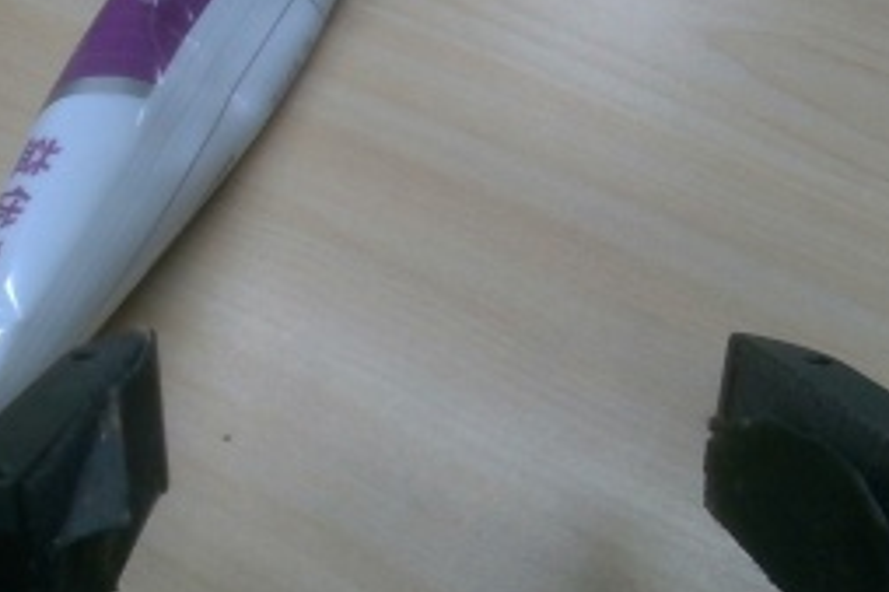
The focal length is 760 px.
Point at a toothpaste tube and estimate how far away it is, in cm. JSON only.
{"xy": [204, 29], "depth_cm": 14.6}
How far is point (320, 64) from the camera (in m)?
0.173
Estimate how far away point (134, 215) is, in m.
0.127
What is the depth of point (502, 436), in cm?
13.5
